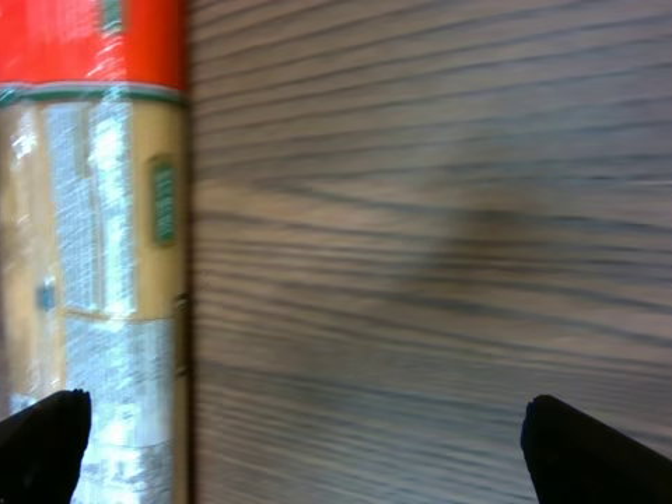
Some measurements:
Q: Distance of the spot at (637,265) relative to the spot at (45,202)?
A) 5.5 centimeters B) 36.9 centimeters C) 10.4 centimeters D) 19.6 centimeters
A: D)
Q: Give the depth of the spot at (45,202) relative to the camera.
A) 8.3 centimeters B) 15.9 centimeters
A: B)
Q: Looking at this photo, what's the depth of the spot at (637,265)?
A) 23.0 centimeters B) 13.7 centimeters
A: B)
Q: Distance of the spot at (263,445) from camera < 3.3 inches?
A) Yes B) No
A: B)
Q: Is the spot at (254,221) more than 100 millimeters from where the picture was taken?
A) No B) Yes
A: B)
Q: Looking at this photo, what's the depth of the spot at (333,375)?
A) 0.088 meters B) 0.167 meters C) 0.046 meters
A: B)
